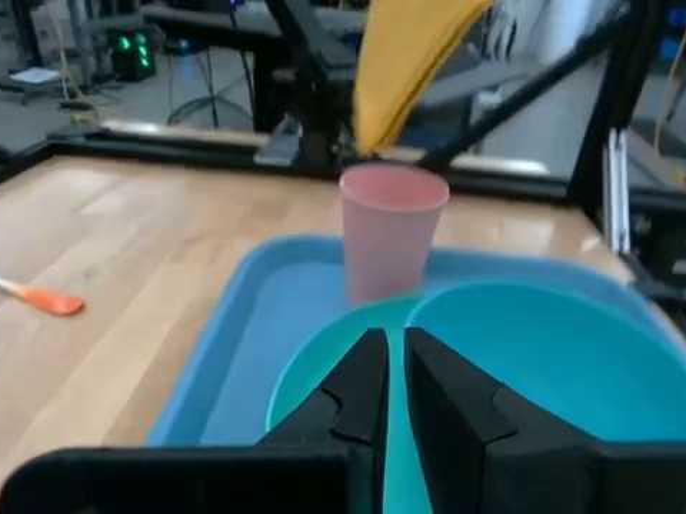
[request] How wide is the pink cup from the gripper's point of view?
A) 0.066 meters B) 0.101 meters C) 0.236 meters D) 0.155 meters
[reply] A
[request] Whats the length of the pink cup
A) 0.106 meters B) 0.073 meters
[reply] A
